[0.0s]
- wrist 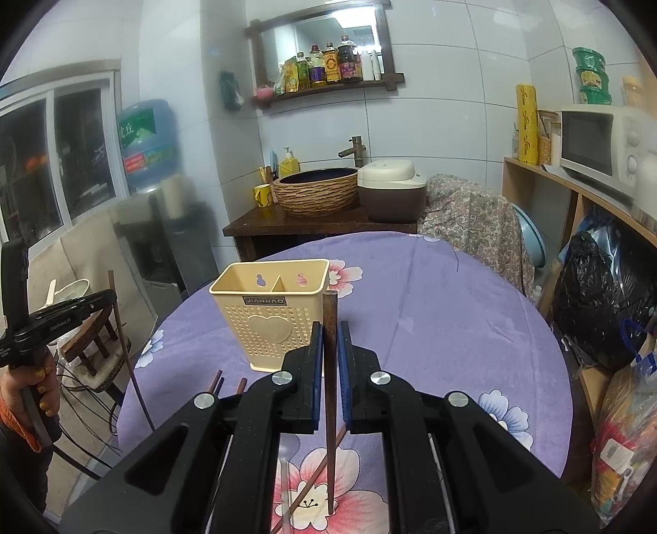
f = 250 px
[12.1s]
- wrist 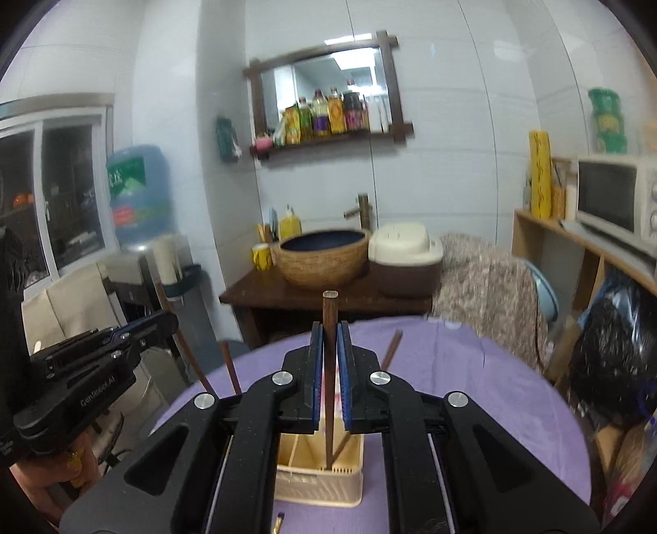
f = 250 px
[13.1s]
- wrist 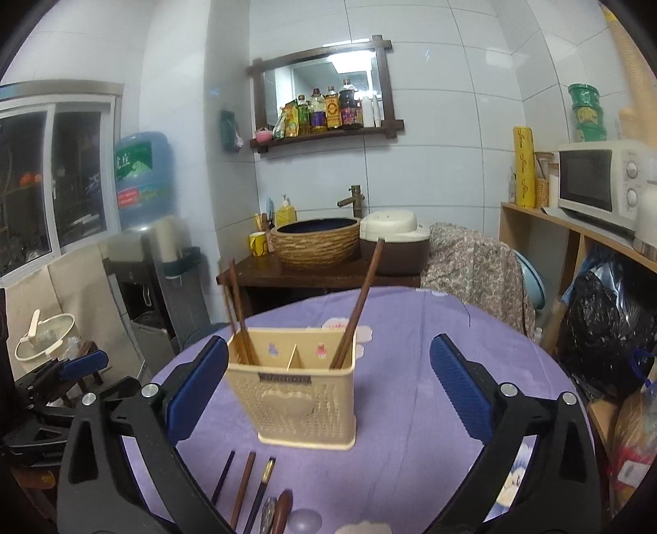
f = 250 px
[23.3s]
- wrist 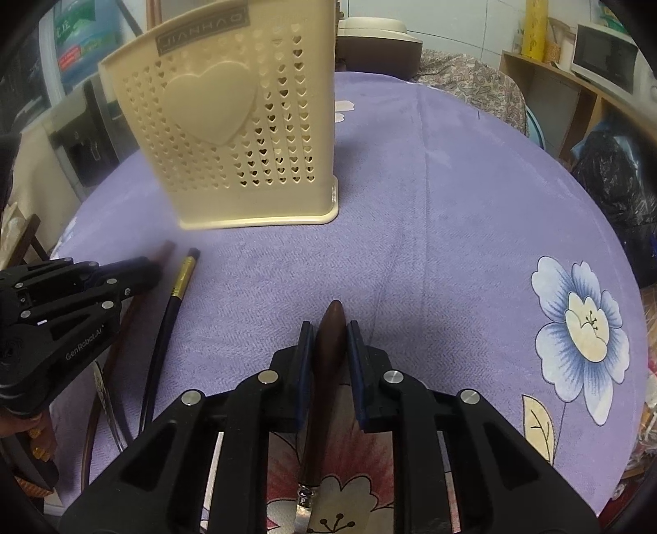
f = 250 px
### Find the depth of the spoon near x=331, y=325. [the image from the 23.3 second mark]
12.5 cm.

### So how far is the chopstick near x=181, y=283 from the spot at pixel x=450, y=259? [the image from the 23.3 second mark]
18.0 cm.

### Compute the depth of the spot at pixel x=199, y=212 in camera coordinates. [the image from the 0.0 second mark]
96.4 cm.

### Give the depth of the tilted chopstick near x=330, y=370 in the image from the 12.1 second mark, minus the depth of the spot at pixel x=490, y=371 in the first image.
-16.2 cm.

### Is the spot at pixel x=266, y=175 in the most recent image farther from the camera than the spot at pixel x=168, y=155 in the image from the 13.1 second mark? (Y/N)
N.

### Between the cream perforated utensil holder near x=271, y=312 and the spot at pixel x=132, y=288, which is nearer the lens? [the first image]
The cream perforated utensil holder near x=271, y=312.

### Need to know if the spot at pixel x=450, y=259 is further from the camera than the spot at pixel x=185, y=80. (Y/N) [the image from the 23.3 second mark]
Y.

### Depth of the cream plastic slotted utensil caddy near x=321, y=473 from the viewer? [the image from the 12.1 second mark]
16.6 cm.

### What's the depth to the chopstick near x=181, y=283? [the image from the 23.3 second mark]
14.7 cm.

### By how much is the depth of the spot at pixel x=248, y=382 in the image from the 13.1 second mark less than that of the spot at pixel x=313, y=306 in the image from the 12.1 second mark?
60.0 cm.

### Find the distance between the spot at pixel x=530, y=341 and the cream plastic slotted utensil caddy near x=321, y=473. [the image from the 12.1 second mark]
87.8 cm.

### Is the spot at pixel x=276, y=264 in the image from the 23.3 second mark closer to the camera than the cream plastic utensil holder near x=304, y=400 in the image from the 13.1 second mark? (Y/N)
Y.

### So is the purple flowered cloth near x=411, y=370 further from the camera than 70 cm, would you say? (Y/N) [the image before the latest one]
N.

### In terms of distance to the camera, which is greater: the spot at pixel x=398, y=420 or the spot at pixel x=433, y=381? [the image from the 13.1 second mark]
The spot at pixel x=433, y=381.

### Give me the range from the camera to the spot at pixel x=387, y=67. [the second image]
85.0 cm.

